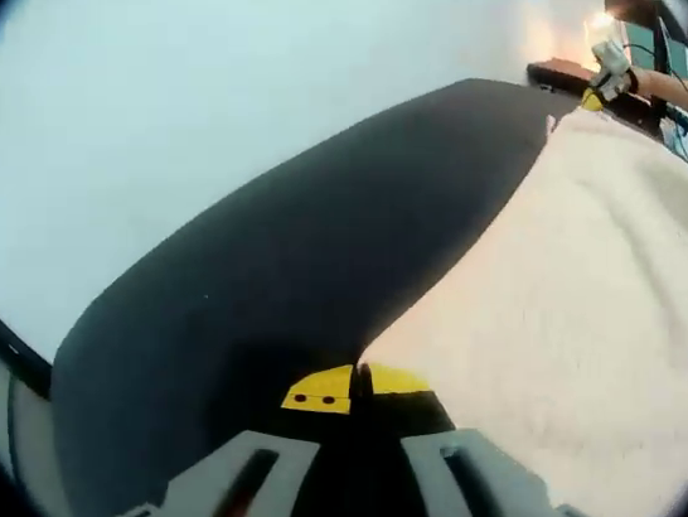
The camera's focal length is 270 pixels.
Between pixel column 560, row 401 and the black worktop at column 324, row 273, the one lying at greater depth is the black worktop at column 324, row 273.
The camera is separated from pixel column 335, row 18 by 0.302 meters.
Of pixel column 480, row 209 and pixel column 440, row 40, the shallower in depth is pixel column 480, row 209.
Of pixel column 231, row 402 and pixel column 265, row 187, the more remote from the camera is pixel column 265, row 187.
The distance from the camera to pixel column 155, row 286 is 0.248 meters.
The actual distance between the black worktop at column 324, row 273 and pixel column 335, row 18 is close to 0.410 meters.
